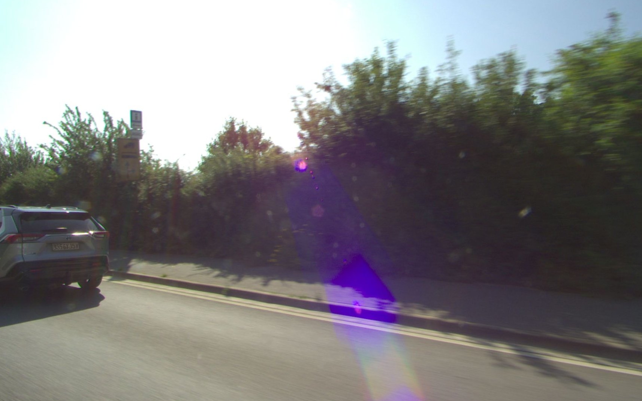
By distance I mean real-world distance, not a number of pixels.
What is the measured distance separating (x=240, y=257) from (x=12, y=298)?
5302 millimetres

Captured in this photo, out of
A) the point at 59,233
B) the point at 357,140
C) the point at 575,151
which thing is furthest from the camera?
the point at 357,140

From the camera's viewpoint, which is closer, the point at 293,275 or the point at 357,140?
the point at 293,275

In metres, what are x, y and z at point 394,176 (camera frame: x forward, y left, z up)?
(8.34, -1.67, 0.53)

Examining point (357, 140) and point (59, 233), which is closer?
point (59, 233)

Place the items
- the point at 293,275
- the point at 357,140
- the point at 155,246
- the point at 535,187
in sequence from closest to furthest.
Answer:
the point at 535,187 < the point at 293,275 < the point at 357,140 < the point at 155,246

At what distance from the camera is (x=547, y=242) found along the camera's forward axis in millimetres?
6638

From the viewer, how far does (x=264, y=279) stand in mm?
7933

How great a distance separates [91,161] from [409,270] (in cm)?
1319

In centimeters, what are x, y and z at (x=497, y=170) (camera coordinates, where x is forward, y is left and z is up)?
(731, -352, 58)

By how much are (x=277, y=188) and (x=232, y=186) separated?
1.75m

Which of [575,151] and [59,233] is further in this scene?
[575,151]

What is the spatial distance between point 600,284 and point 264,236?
24.3 ft

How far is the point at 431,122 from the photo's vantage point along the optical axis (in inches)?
294

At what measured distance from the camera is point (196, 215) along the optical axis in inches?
464

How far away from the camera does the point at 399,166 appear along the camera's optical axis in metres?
7.94

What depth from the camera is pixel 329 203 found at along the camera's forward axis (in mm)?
9033

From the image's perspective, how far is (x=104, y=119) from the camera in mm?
14096

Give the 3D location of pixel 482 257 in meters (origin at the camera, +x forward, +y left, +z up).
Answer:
(7.21, -3.18, -1.09)

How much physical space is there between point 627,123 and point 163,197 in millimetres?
12127

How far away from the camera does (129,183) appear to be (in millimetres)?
14276

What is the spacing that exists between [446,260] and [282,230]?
4.46 meters

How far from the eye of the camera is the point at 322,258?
8958mm
